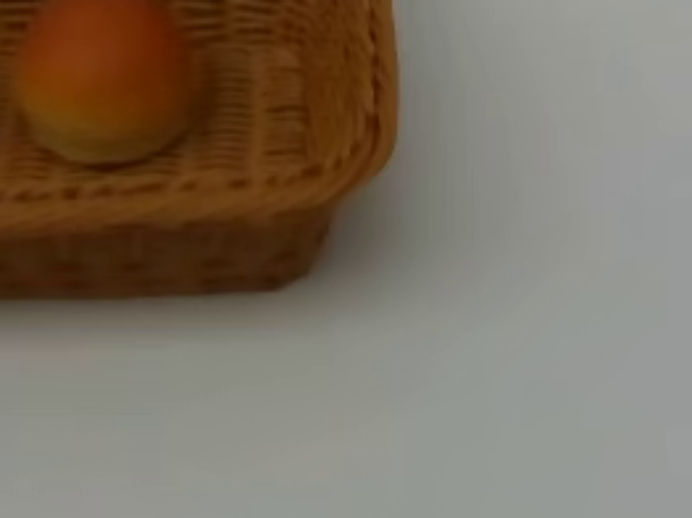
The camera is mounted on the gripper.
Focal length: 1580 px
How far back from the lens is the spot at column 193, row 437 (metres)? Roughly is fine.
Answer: About 0.50 metres.
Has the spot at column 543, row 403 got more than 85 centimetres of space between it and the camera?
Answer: No.
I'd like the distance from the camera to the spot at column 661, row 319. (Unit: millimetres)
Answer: About 543 millimetres.
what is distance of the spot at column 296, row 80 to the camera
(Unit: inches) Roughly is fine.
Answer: About 25 inches.
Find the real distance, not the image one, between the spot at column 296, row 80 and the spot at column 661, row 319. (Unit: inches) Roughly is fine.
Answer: About 7 inches.
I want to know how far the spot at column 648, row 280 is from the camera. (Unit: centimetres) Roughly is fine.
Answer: About 56 centimetres.
